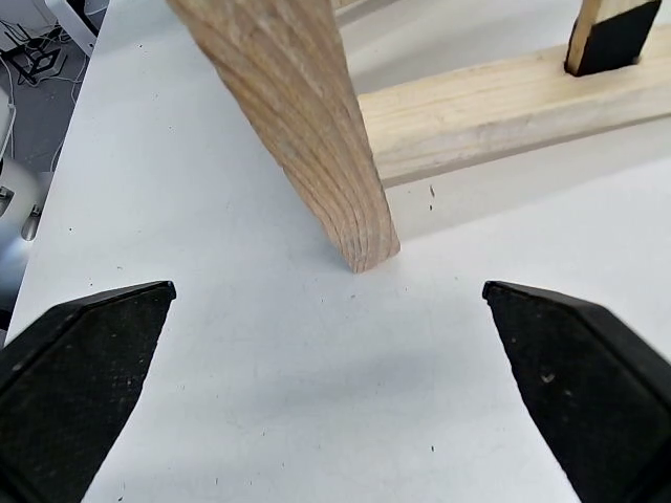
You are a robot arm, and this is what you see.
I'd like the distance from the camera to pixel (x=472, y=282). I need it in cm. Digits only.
13.4
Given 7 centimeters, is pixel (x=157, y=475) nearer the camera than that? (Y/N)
N.
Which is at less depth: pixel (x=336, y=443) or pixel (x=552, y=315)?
pixel (x=552, y=315)
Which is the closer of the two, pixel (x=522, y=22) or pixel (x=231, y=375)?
pixel (x=231, y=375)
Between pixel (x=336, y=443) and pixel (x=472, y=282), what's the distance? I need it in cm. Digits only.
8.5
